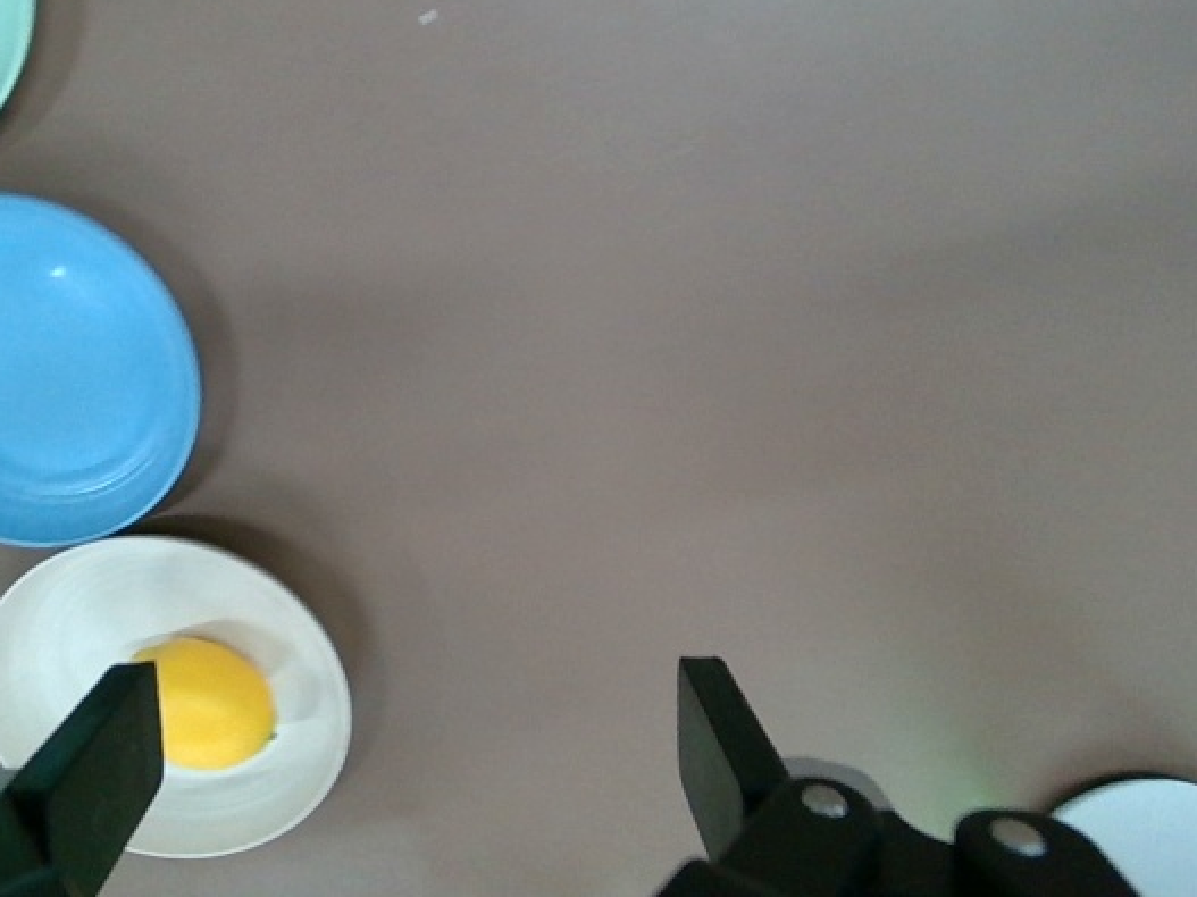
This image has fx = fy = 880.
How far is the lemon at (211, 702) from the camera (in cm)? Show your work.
Physical span ~ 7.4 cm
Edges: (191, 637), (231, 765)
Apparent span = sqrt((231 - 191)**2 + (765 - 637)**2) = 134 px
Distance = focal length * physical span / apparent span = 880 * 7.4 / 134 = 48.6 cm
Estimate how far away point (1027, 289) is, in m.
0.460
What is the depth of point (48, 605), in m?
0.521
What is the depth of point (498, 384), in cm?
48.7
